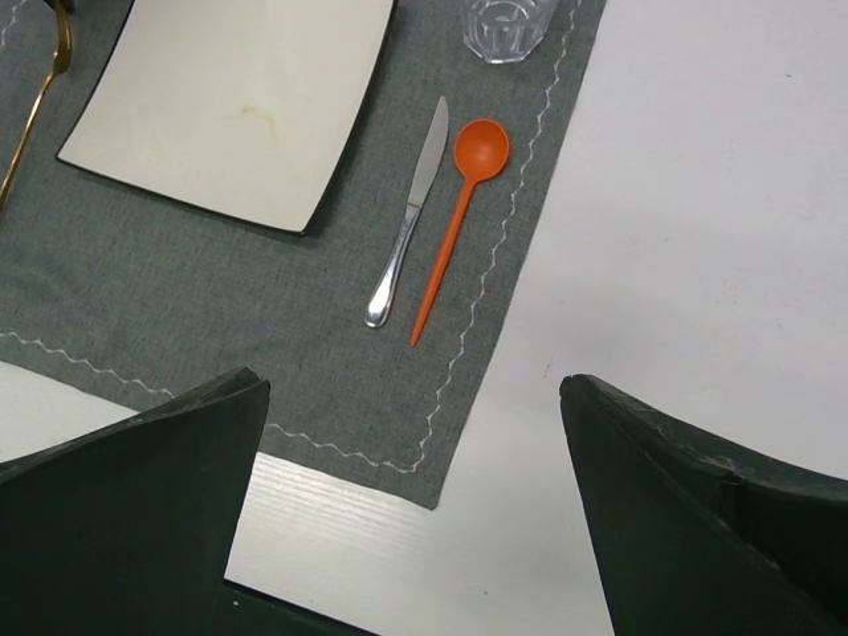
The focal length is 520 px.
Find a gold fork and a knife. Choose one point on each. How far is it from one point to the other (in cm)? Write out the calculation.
Gold fork: at (62, 49), depth ≈ 42.9 cm
Knife: at (437, 138), depth ≈ 40.2 cm
Offset across the image ≈ 32.3 cm
Depth offset = 42.9 - 40.2 = 2.7 cm
Straight-line distance = √(offset across the image² + depth offset²) = √(32.3² + 2.7²) = 32.4 cm
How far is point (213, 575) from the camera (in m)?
0.11
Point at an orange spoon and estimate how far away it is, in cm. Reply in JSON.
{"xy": [481, 149], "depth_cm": 39.0}
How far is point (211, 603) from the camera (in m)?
0.11
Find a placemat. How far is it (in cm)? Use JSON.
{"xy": [137, 294], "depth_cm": 40.1}
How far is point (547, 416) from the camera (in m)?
0.37
